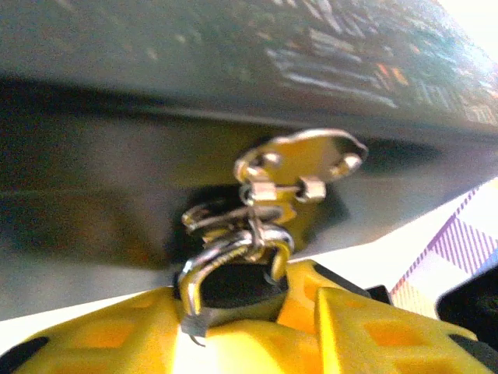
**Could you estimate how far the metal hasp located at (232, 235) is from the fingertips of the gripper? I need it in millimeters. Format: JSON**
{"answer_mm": 31}

